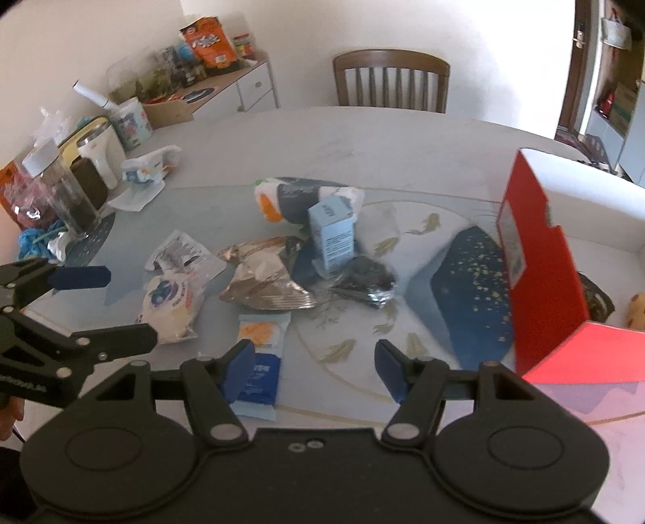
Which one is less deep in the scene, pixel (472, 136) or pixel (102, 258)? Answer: Pixel (102, 258), it seems.
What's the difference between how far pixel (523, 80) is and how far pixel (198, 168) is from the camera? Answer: The gap is 0.308 m.
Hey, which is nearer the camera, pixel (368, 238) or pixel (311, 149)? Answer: It's pixel (368, 238).
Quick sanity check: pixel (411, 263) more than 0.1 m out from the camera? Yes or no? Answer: yes
